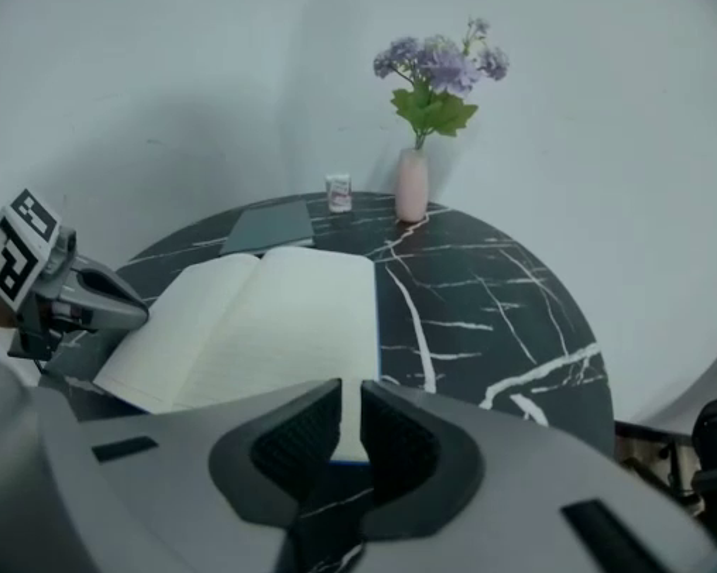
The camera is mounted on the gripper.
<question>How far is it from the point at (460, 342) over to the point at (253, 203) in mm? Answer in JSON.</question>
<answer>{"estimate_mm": 628}</answer>
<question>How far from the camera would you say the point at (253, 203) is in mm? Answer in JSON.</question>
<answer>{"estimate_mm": 559}</answer>
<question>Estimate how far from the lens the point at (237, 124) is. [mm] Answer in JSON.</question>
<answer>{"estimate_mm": 473}</answer>
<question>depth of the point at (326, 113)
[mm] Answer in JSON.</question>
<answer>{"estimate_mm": 482}</answer>
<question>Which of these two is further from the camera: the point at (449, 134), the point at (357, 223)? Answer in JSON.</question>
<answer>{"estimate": "point at (357, 223)"}</answer>
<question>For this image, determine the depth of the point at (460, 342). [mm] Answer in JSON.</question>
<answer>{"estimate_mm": 170}</answer>
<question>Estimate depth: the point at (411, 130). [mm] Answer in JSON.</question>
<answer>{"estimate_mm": 416}</answer>
